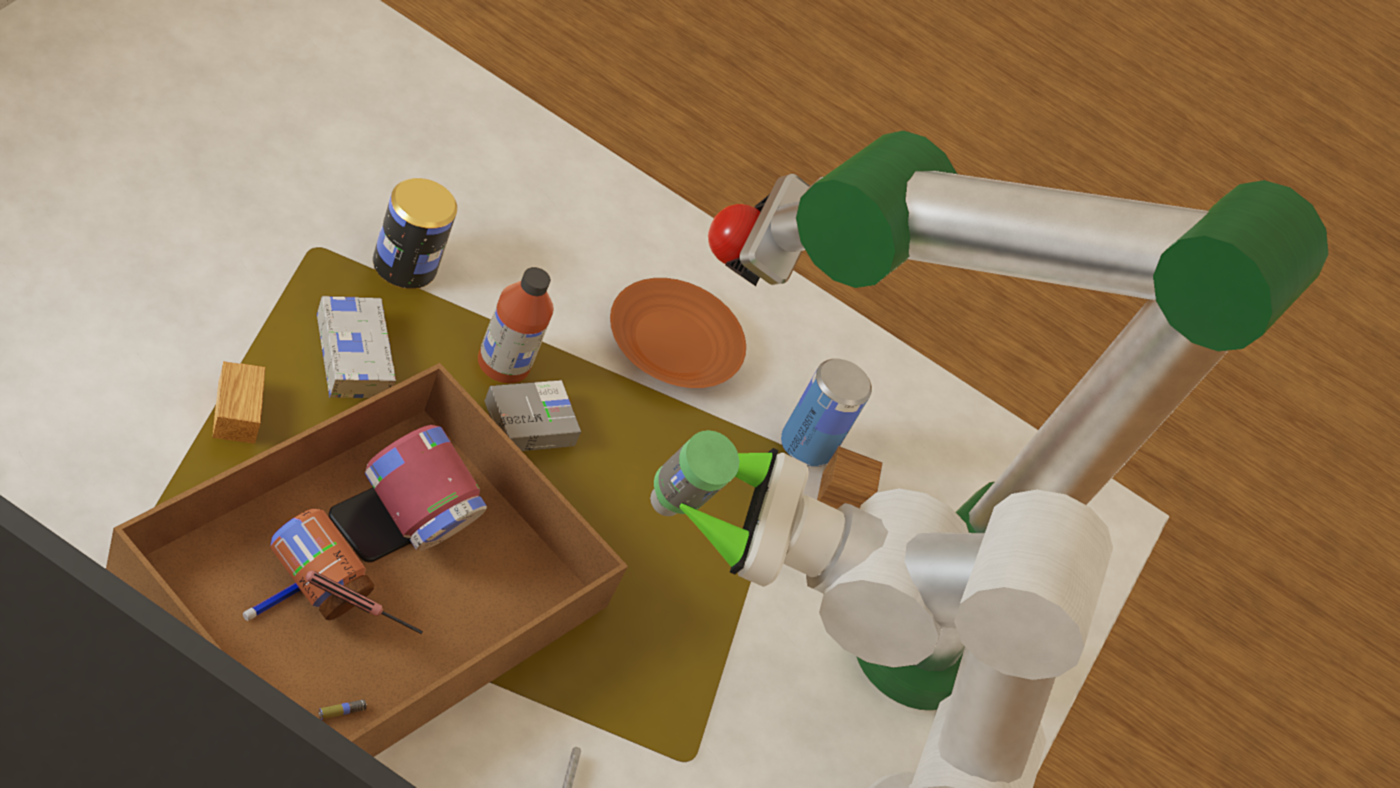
(1) Checking: how far is the box @ (534, 414) from my camera right now?
Solution: About 2.22 meters
(2) Could you work out the distance between the bottle @ (695, 473) and the cube @ (849, 479)?
Solution: About 0.54 meters
(3) Tell me how far into the scene the bottle @ (695, 473) sits, measured from the camera.
Solution: About 1.76 meters
(4) How far would I have to move to get from the box @ (534, 414) to the pencil @ (271, 602) in a straight line?
Solution: About 0.38 meters
(5) Measure the straight-line distance from the surface at (833, 552) to the surface at (889, 400).
Solution: About 0.65 meters
(6) What's the 3D distance the surface at (164, 595) to the surface at (598, 546)?
Solution: About 0.43 meters
(7) What's the range from the camera to the surface at (209, 592)?
Solution: About 1.98 meters
(8) Measure the surface at (262, 503) to the surface at (905, 326), straight line.
Solution: About 1.79 meters
